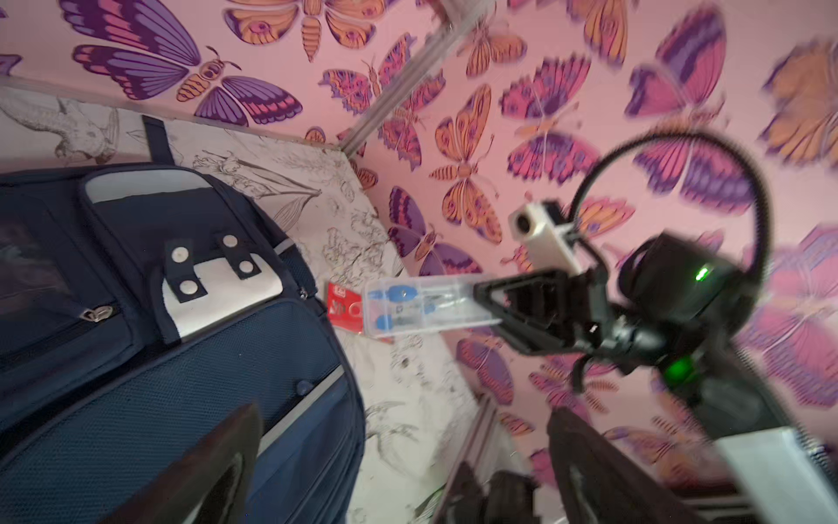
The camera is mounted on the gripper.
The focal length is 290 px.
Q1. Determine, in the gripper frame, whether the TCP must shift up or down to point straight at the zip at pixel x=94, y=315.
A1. Down.

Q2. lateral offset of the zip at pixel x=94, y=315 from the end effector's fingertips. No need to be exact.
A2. 0.24 meters left.

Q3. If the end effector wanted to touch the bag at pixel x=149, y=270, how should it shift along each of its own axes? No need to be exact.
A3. 0.23 meters left, 0.04 meters down and 0.18 meters forward.

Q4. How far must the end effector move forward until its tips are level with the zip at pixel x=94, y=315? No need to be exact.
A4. 0.13 meters.

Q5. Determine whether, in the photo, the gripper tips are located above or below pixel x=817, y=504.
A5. Above.

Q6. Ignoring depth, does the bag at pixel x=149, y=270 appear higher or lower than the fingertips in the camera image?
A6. Higher.

